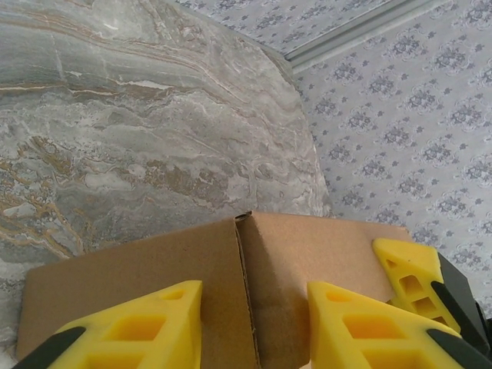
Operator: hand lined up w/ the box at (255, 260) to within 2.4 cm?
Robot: Yes
